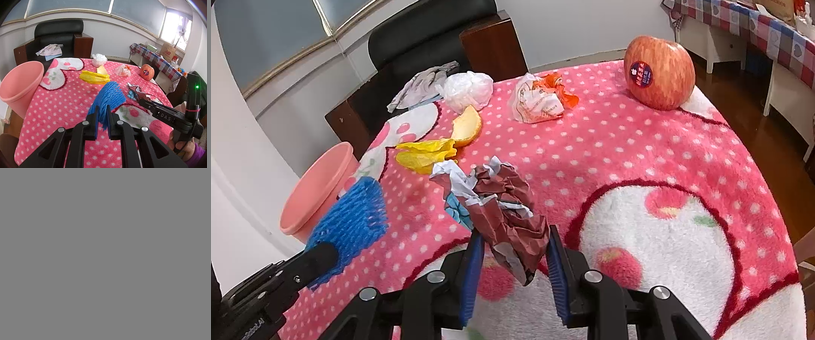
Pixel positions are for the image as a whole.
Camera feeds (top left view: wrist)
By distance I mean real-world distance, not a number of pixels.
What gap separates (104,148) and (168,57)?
180.5 cm

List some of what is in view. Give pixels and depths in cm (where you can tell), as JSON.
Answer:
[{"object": "pink bin", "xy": [20, 85]}, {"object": "yellow bag", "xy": [94, 78], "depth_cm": 24.5}, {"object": "printed wrapper", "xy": [122, 72], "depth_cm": 30.6}, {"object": "pink dotted counter", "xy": [62, 103], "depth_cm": 18.1}, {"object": "white bag", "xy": [99, 60], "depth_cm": 30.3}, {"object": "blue foam net", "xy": [110, 95]}]

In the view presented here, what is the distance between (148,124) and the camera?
0.591ft

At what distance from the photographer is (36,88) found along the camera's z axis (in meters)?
0.180

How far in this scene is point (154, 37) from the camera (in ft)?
4.982

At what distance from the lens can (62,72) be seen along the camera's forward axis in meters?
0.271

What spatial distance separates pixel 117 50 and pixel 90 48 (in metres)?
1.124

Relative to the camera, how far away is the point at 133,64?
1.848 m

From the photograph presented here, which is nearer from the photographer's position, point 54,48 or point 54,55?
point 54,55

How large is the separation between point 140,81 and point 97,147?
32.0 cm

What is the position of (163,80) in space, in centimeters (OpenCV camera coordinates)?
(107.3, -12.7, 112.9)

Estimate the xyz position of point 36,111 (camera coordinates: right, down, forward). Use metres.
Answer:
(-0.162, 0.057, 0.136)

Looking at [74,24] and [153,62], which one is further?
[153,62]

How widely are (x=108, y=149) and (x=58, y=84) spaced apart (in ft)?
0.726

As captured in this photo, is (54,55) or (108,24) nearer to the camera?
(54,55)

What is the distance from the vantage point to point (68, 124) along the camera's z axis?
0.146m

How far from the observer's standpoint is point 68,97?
0.658ft

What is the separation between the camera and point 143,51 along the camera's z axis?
1.411 m
